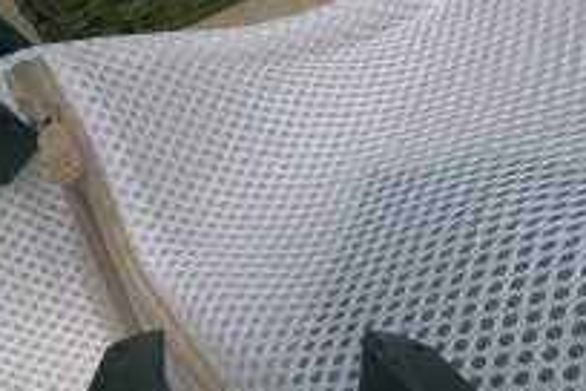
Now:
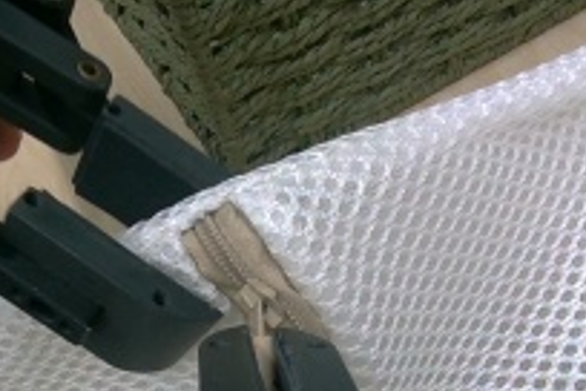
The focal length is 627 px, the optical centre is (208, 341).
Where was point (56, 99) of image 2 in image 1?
moved
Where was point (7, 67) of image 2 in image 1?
moved
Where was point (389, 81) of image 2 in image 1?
out of view
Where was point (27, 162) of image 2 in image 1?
out of view
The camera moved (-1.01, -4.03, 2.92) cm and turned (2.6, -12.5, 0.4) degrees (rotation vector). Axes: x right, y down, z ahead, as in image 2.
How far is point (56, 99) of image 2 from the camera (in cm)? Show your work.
Same point in image 1: it moved, so can't triangulate
Depth ≈ 14.2 cm
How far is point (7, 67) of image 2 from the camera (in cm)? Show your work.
Same point in image 1: it moved, so can't triangulate
Depth ≈ 13.8 cm
